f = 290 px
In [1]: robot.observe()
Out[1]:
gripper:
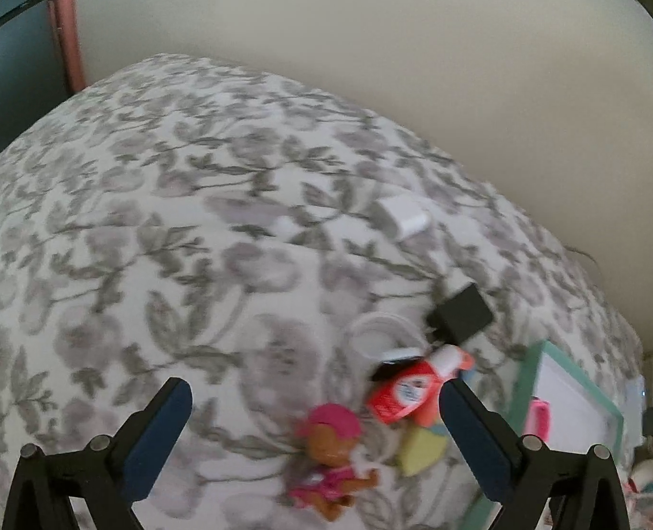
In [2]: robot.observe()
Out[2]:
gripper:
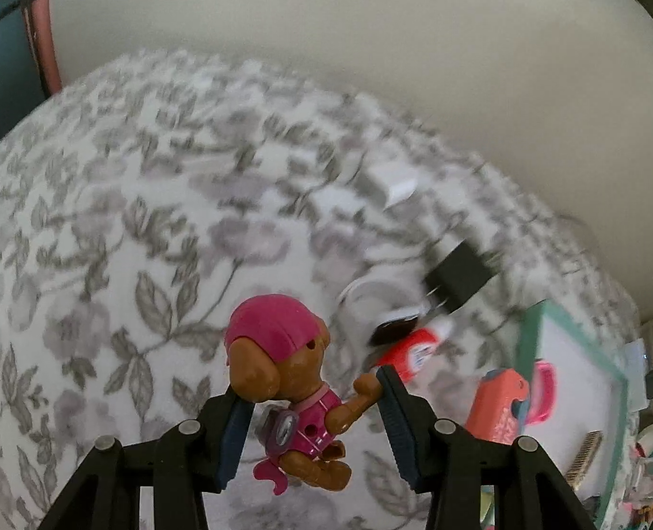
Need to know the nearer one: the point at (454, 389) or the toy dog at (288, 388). the toy dog at (288, 388)
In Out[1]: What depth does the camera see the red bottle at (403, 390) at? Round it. roughly 7 inches
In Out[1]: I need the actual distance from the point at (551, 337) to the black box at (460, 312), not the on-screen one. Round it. roughly 6 inches
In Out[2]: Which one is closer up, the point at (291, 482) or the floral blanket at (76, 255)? the point at (291, 482)
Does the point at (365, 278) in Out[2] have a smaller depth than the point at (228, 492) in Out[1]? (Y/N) N
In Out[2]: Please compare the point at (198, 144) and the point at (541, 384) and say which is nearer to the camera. the point at (541, 384)
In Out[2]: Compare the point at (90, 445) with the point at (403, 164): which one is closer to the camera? the point at (90, 445)
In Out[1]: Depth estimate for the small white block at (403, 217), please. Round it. roughly 10 inches
